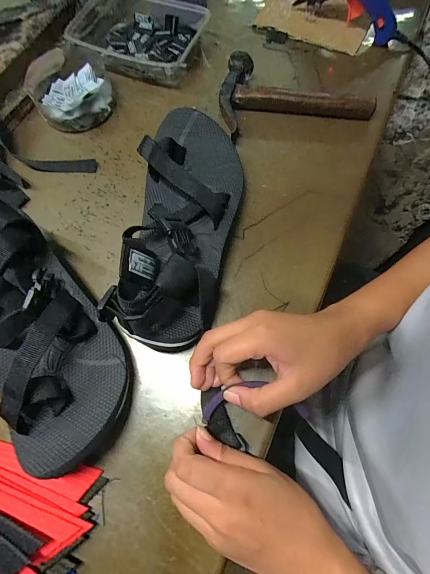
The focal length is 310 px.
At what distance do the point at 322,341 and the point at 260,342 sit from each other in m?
0.049

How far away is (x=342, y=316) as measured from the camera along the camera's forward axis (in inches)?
10.13

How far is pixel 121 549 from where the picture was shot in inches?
9.53

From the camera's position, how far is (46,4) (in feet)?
1.390

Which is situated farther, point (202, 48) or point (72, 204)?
point (202, 48)

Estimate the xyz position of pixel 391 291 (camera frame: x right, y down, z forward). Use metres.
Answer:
(0.160, 0.004, 0.282)

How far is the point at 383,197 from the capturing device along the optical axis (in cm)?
70.0

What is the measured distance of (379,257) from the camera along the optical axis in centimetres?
88.8

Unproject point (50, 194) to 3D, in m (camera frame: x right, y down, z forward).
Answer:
(-0.194, -0.109, 0.366)

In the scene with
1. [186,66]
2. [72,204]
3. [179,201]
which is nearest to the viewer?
[179,201]

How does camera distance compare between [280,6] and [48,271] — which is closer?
[48,271]

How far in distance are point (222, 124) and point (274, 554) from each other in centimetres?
42.8

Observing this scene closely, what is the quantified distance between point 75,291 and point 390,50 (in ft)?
1.701

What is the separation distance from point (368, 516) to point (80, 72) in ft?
1.977

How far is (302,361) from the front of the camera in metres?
0.232

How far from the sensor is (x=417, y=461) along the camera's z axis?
18.8 cm

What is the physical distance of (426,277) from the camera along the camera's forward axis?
11.24 inches

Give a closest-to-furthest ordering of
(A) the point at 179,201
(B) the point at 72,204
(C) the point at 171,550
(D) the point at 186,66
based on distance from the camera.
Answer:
1. (C) the point at 171,550
2. (A) the point at 179,201
3. (B) the point at 72,204
4. (D) the point at 186,66

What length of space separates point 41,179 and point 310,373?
0.370 m

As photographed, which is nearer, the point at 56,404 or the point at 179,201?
the point at 56,404

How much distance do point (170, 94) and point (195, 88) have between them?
3.6 centimetres

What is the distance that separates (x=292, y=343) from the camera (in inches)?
9.20

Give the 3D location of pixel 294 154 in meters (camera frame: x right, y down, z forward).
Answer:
(0.095, -0.157, 0.368)
